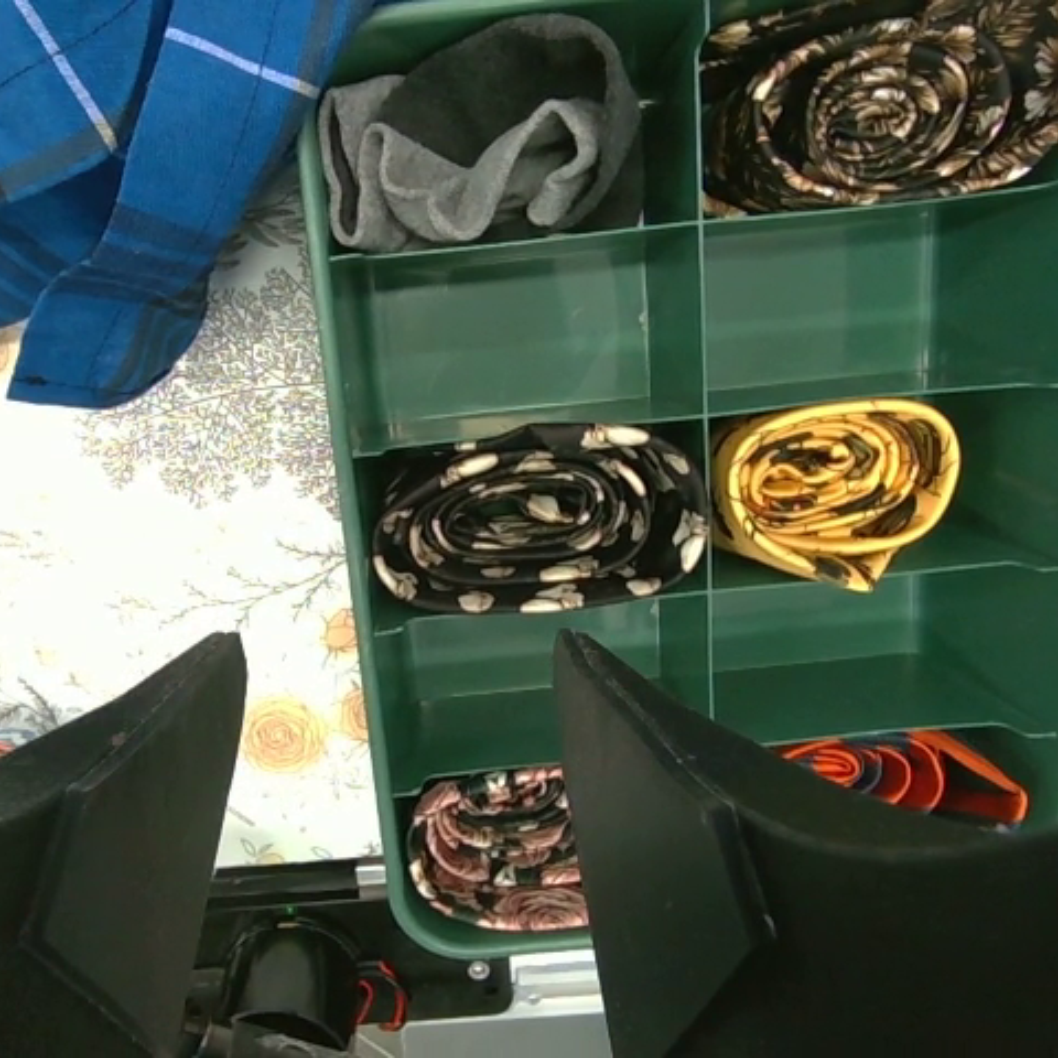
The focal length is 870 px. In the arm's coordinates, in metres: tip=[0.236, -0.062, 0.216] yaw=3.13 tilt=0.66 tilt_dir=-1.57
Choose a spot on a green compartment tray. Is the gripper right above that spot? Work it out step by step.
Green compartment tray: pixel (675, 325)
Going straight down, the gripper lands at: (404, 505)
Error right in the image: about 0.092 m
Error up in the image: about 0.059 m
Image right, in the arm's axes = (cos(yaw), sin(yaw)) = (cos(3.13), sin(3.13)) = (-1.000, 0.012)
Image up, in the arm's axes = (-sin(yaw), cos(yaw)) = (-0.012, -1.000)
Move = error right * image right + error up * image up = 0.092 * (-1.000, 0.012) + 0.059 * (-0.012, -1.000) = (-0.093, -0.058) m
Goal = tip + move = (0.236, -0.062) + (-0.093, -0.058) = (0.143, -0.120) m
Length of the move = sqrt((-0.093)^2 + (-0.058)^2) = 0.110 m
Lined up (within 0.02 m)? 0.110 >= 0.02, so no
